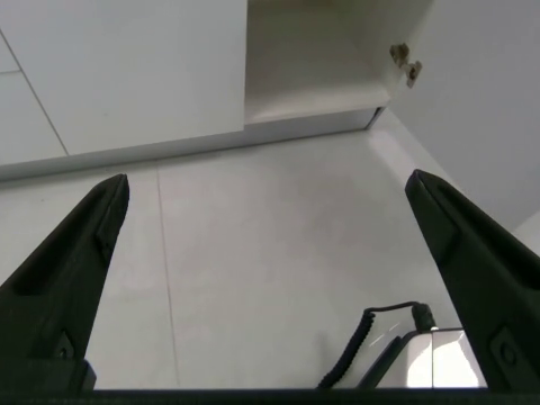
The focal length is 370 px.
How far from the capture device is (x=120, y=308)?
675 millimetres

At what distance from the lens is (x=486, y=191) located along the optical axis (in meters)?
0.740

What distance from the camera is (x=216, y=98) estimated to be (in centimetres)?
74.4

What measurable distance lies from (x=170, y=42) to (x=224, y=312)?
490 mm

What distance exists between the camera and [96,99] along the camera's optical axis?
66.4 centimetres

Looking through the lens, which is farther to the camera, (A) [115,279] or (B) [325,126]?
(B) [325,126]

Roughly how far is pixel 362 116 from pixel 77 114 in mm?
673

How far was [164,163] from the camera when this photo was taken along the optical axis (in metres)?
0.896

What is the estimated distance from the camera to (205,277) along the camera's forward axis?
2.385 feet

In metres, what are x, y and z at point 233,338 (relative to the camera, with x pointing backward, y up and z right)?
(-0.663, -0.246, -0.067)

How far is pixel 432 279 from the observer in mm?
764

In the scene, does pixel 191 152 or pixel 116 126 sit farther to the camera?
pixel 191 152

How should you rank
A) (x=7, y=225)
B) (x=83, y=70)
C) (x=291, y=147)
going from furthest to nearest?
(x=291, y=147), (x=7, y=225), (x=83, y=70)

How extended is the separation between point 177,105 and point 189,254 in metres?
0.303

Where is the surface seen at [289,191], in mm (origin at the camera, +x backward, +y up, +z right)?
(-871, 23, 44)

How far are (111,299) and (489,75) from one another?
79.2 centimetres

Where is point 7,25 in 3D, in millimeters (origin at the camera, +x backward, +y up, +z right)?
(-526, 264, -391)

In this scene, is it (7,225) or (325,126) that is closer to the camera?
(7,225)

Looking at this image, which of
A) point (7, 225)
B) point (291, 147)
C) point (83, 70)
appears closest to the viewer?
point (83, 70)

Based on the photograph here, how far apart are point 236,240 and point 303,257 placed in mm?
143

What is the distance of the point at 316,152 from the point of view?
958 mm

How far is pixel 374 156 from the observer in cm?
96.2

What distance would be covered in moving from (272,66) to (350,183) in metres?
0.359
